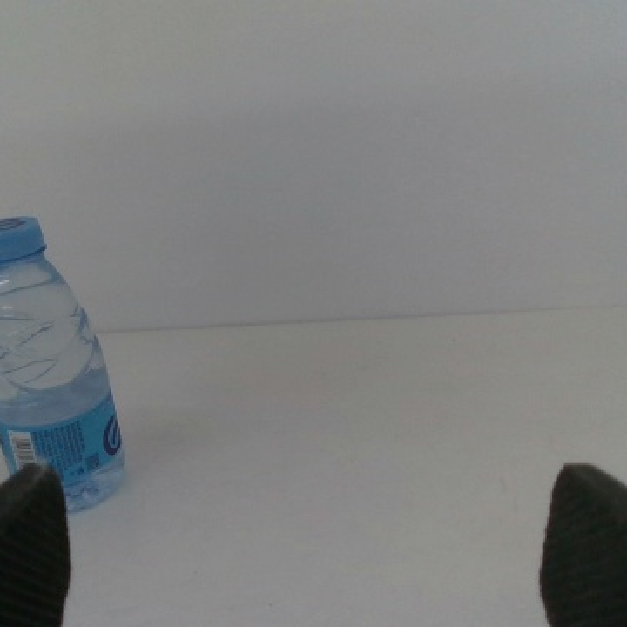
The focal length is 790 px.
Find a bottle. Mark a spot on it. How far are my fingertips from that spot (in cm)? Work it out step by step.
Where the fingertips would meet: at (308, 522), depth ≈ 11.9 cm
Bottle: at (42, 364), depth ≈ 40.7 cm
Ahead = object depth - fingertip depth = 40.7 - 11.9 = 28.8 cm
Right of the fingertips ≈ -12.1 cm
Down from the fingertips ≈ -0.5 cm
Straight-line distance = √(ahead² + right² + down²) = √(28.8² + (-12.1)² + (-0.5)²) = 31.2 cm
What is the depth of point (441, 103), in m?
0.569
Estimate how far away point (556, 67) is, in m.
0.550
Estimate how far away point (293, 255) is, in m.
0.631
